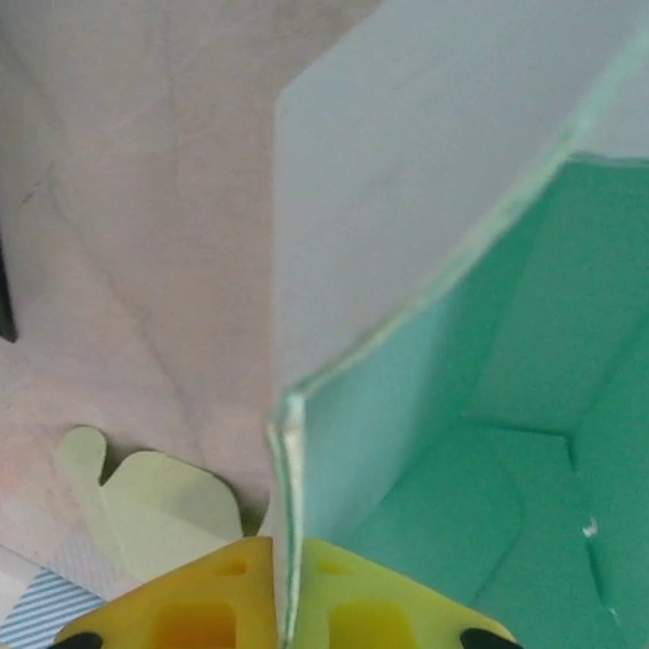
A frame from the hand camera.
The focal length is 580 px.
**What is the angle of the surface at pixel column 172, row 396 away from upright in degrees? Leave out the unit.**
90

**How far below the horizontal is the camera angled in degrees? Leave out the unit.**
45

